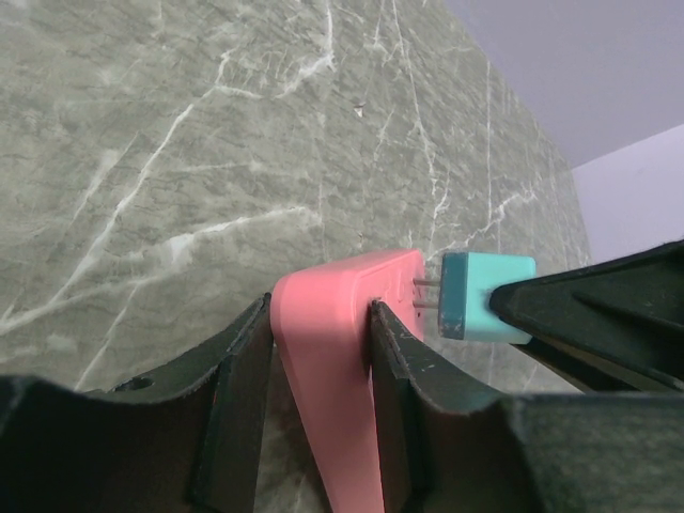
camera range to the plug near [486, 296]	19.8 cm
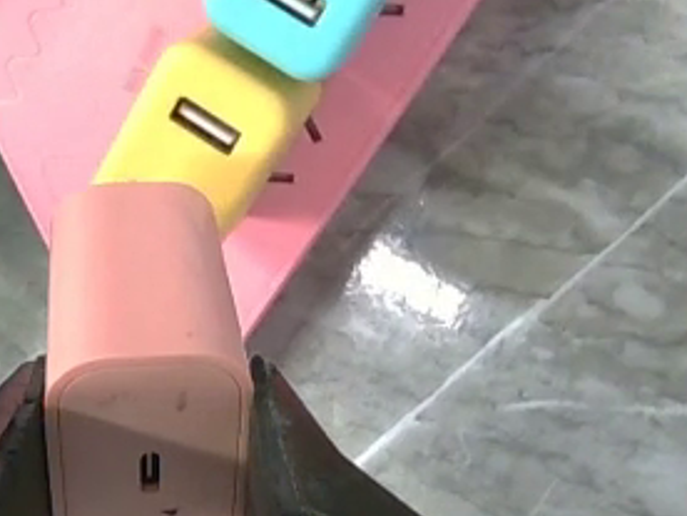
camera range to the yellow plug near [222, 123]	16.6 cm
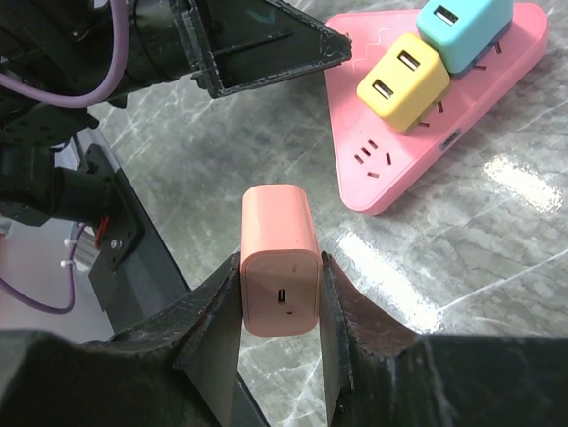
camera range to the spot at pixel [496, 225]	22.0 cm
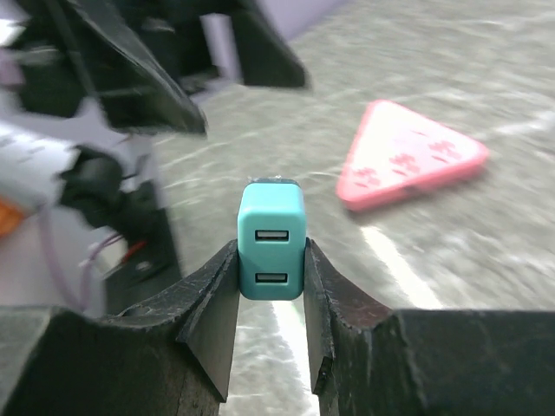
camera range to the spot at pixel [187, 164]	59.2 cm
